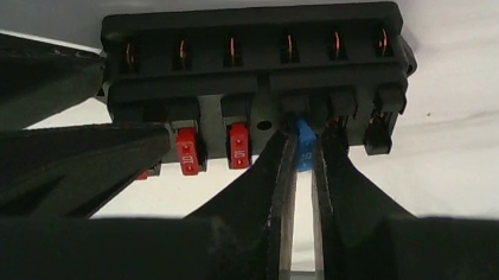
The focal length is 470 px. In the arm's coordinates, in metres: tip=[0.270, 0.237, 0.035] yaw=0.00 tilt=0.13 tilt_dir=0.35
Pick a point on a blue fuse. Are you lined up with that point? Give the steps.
Blue fuse: at (306, 137)
Where the gripper would land: (285, 64)
Error right in the image: about 0.003 m
Error up in the image: about 0.013 m (measured in the arm's xy plane; from this camera angle, the point appears below the landing spot)
Image right, in the arm's axes = (cos(yaw), sin(yaw)) = (cos(0.00), sin(0.00)) = (1.000, 0.000)
Image up, in the arm's axes = (-sin(yaw), cos(yaw)) = (0.000, 1.000)
Move = error right * image right + error up * image up = 0.003 * (1.000, 0.000) + 0.013 * (0.000, 1.000) = (0.003, 0.013) m
New position = tip + move = (0.270, 0.237) + (0.003, 0.013) = (0.273, 0.250) m
Distance to move = sqrt(0.003^2 + 0.013^2) = 0.013 m
Lined up (within 0.02 m)? 0.013 < 0.02, so yes
